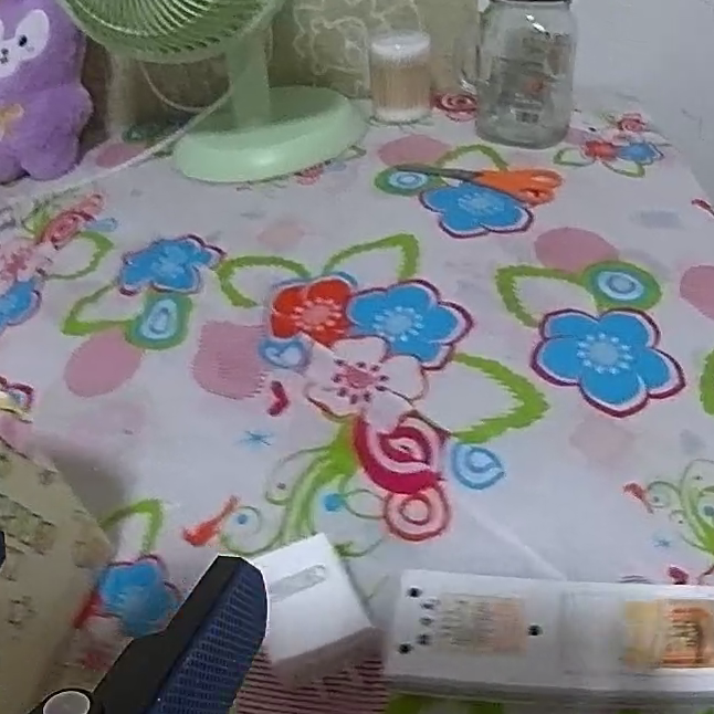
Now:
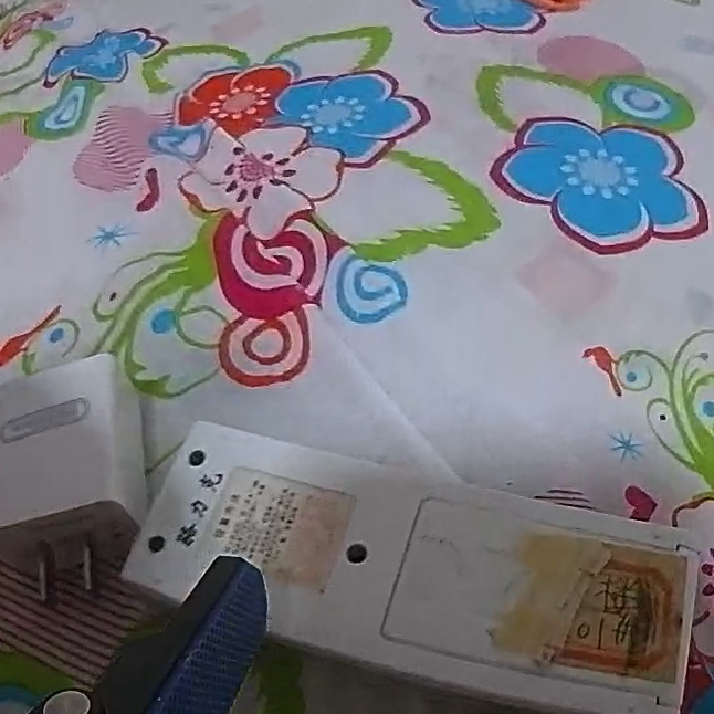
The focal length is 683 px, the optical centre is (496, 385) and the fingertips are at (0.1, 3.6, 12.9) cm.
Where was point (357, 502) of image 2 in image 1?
[525, 601]
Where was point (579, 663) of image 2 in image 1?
[671, 665]
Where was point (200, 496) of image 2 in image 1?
[425, 615]
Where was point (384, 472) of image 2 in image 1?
[529, 582]
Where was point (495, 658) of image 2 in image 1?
[627, 671]
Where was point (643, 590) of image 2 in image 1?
[696, 621]
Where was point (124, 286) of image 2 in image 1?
[288, 478]
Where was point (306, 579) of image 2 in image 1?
[510, 650]
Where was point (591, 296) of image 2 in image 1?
[621, 448]
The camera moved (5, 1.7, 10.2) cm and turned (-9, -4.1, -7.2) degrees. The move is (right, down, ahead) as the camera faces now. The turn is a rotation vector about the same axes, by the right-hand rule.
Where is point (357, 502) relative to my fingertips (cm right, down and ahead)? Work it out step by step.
In image 1: (525, 601)
Lens distortion: small
Corrected for the turn = (525, 601) rotated by (9, 4.1, 7.2) degrees = (552, 493)
Shift in x = 552 − 357 = 195 px
Pixels from centre = 552 − 496 = 56 px
Depth = (focal length × move right − pixels from centre × move ahead) ÷ shift = (683 × 5 − 56 × 10.2) ÷ 195 = (3415 − 571.2) ÷ 195 = 2843.8 ÷ 195 = 14.6 cm
Right of the camera = (x − centre x) × depth ÷ focal length = (357 − 496) × 14.6 ÷ 683 = -3.0 cm
Down from the camera = (y − centre y) × depth ÷ focal length = (502 − 385) × 14.6 ÷ 683 = 2.5 cm
Offset = (right, down, depth) − fingertips = (-3.0, 2.5, 14.6) − (0.1, 3.6, 12.9) = (-3.1, -1.1, 1.7) cm
Would the fingertips close on that exact spot? no
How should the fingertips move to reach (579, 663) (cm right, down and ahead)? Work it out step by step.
In image 1: (671, 665)
Lens distortion: too large to triangulate
Depth by eye ≈ 12.1 cm
Right of the camera ≈ 1.6 cm
Down from the camera ≈ 5.3 cm
Offset = (right, down, depth) − fingertips = (1.6, 5.3, 12.1) − (0.1, 3.6, 12.9) = (1.5, 1.7, -0.8) cm
Would the fingertips close on that exact spot? maybe
